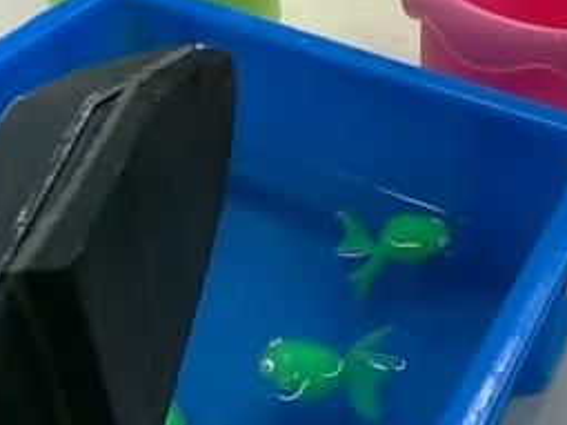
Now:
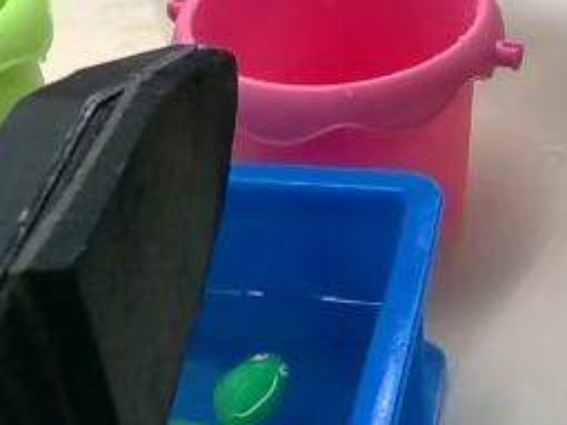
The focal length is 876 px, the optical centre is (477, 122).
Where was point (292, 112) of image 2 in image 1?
[500, 43]
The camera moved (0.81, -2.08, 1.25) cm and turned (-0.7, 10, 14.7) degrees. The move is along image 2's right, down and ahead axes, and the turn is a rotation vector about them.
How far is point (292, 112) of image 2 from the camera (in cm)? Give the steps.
In image 1: (500, 43)
Lens distortion: small
With the camera's turn undone = (500, 43) rotated by (0.7, -10, -14.7) degrees = (325, 48)
Disparity in y = 48 - 112 = -64 px
Pixels from centre = 48 - 122 = -74 px
Depth = (focal length * move down - pixels from centre * move ahead) / disparity = (876 * (-2.08) - (-74) * 1.25) / (-64) = (-1822.08 - (-92.5)) / (-64) = -1729.58 / (-64) = 27.0 cm
